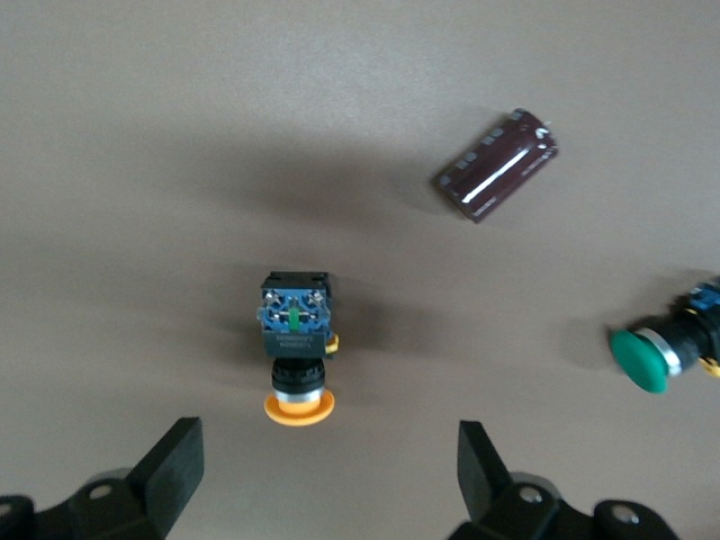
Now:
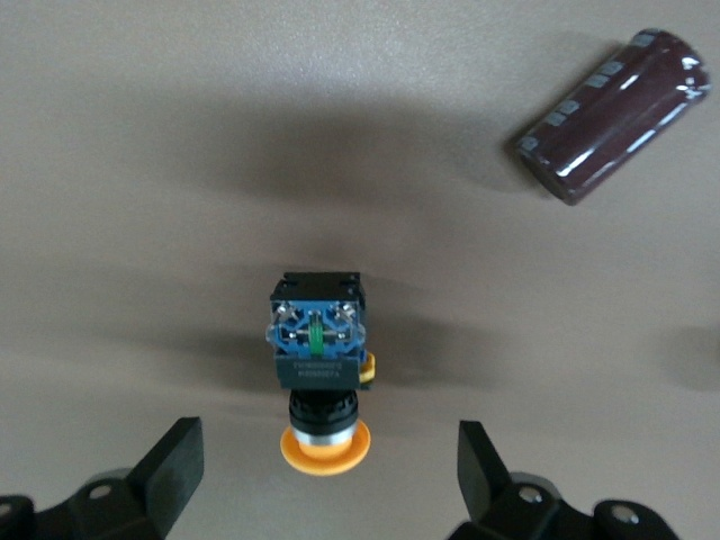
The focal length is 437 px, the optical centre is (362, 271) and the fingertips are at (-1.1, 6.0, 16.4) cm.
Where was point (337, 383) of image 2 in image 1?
[309, 352]
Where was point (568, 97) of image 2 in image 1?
[471, 149]
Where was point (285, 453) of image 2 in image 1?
[267, 411]
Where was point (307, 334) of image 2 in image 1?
[287, 315]
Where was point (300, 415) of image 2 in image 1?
[280, 378]
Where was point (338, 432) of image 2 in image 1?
[309, 392]
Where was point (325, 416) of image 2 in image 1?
[299, 379]
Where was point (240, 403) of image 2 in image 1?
[231, 379]
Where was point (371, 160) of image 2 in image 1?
[337, 189]
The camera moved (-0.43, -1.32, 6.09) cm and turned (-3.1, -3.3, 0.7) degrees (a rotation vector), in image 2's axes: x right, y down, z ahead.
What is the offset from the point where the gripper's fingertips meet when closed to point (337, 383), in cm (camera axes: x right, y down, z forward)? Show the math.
In image 1: (309, 352)
Lens distortion: small
Without the rotation = (309, 352) rotated by (3.1, 3.3, -0.7) degrees = (336, 328)
Shift in y = 328 - 383 = -55 px
Pixels from centre = 328 - 271 = 57 px
Depth = (focal length × move down - pixels from centre × move ahead) / shift = (437 × (-1.32) - 57 × 6.09) / (-55) = (-576.84 - 347.13) / (-55) = -923.97 / (-55) = 16.8 cm
Right of the camera = (x - centre x) × depth / focal length = (337 - 362) × 16.8 / 437 = -1.0 cm
Down from the camera = (y - centre y) × depth / focal length = (383 - 271) × 16.8 / 437 = 4.3 cm
From the fingertips = (right, down, depth) - fingertips = (-1.0, 4.3, 16.8) - (-1.1, 6.0, 16.4) = (0.1, -1.7, 0.4) cm
Between the fingers? maybe
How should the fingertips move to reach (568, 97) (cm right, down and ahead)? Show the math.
In image 1: (471, 149)
Lens distortion: small
Without the rotation = (471, 149) rotated by (3.1, 3.3, -0.7) degrees = (499, 119)
Shift in x = 499 - 568 = -69 px
Pixels from centre = 499 - 362 = 137 px
Depth = (focal length × move right - pixels from centre × move ahead) / shift = (437 × (-0.43) - 137 × 6.09) / (-69) = (-187.91 - 834.33) / (-69) = -1022.24 / (-69) = 14.8 cm
Right of the camera ≈ 7.1 cm
Down from the camera ≈ -6.0 cm
From the fingertips = (right, down, depth) - fingertips = (7.1, -6.0, 14.8) - (-1.1, 6.0, 16.4) = (8.2, -12.0, -1.6) cm
Between the fingers? no
